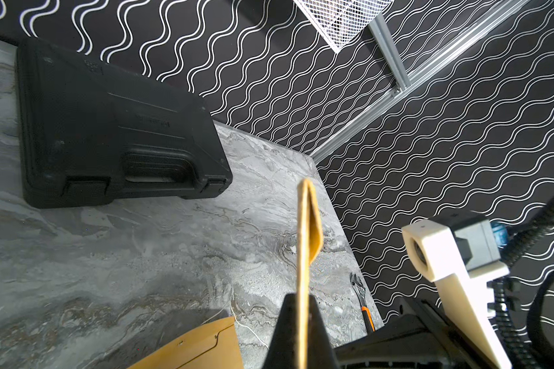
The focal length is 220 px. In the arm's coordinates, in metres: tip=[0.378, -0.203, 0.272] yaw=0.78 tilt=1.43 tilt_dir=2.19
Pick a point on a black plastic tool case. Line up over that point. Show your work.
Black plastic tool case: at (119, 135)
Spot straight below the gripper: below the image
Gap right in the image ≈ -0.128 m
Gap up in the image ≈ 0.195 m
Image right, in the arm's axes = (cos(yaw), sin(yaw)) = (cos(0.78), sin(0.78)) = (0.711, 0.703)
Image up, in the arm's axes = (-sin(yaw), cos(yaw)) = (-0.703, 0.711)
Move = gap right × image right + gap up × image up = -0.128 × (0.711, 0.703) + 0.195 × (-0.703, 0.711) = (-0.228, 0.049) m
New position = tip + move = (0.378, -0.203) + (-0.228, 0.049) = (0.150, -0.154) m
Distance to move = √((-0.228)² + 0.049²) = 0.233 m
Lined up already (within 0.02 m)? 0.233 ≥ 0.02, so no
